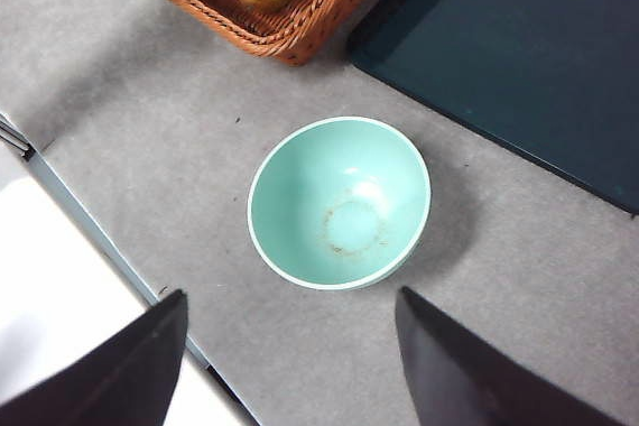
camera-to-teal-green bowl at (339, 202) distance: 15 inches
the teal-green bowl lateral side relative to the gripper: Right
